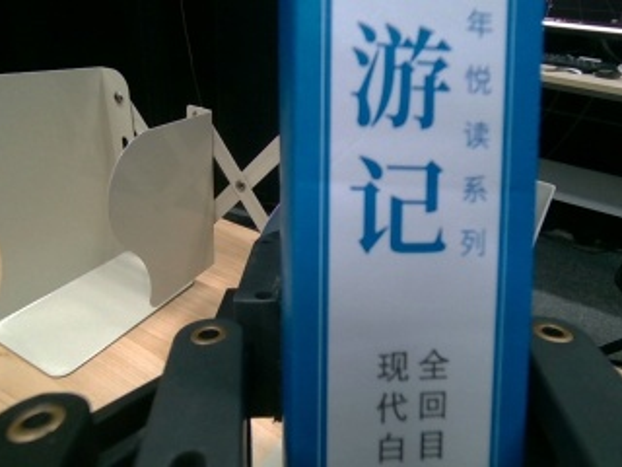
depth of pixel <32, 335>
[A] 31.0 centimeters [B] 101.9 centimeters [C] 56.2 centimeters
[A]
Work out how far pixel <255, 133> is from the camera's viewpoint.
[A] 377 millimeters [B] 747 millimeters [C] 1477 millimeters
[C]
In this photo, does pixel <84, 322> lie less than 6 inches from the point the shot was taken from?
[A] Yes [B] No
[B]
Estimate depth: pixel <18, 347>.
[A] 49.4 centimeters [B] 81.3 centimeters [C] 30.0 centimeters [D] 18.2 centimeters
[C]
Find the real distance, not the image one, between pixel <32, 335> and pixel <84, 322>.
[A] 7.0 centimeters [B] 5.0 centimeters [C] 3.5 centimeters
[C]
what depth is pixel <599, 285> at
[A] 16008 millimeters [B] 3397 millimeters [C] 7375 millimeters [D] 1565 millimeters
[D]
